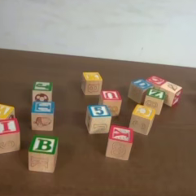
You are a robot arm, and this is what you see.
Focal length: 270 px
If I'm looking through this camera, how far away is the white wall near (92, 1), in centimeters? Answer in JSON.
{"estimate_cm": 55.6}

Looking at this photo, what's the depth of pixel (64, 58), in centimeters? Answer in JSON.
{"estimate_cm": 60.0}

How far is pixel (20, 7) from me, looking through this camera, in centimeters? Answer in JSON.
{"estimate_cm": 55.7}

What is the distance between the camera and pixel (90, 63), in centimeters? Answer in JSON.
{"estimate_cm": 59.0}

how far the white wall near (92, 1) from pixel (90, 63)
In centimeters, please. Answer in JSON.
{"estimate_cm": 13.0}

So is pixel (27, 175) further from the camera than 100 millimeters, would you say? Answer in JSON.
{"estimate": true}

